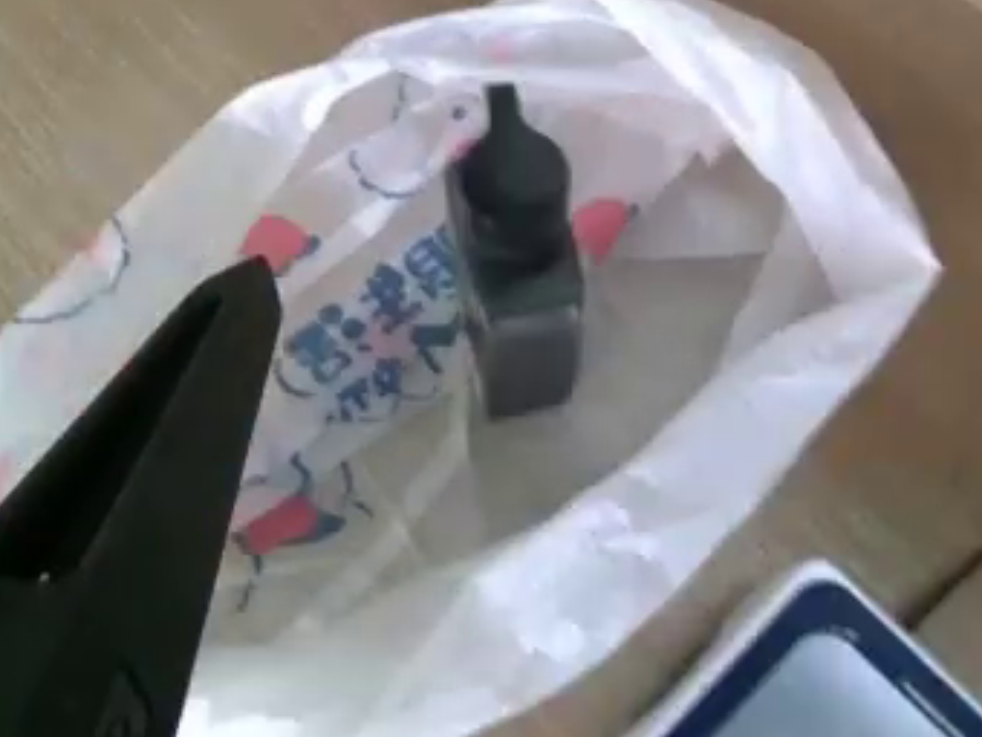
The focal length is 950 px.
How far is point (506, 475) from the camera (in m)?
0.365
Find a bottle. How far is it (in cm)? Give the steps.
Location: (509, 174)
Opposite edges: (459, 257), (574, 241)
Apparent size = √((574 - 459)² + (257 - 241)²) = 116 px
True size ≈ 3.8 cm
Distance from the camera = focal length · true size / apparent size = 950 · 3.8 / 116 = 31.1 cm
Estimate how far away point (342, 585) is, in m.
0.343
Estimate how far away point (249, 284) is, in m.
0.120
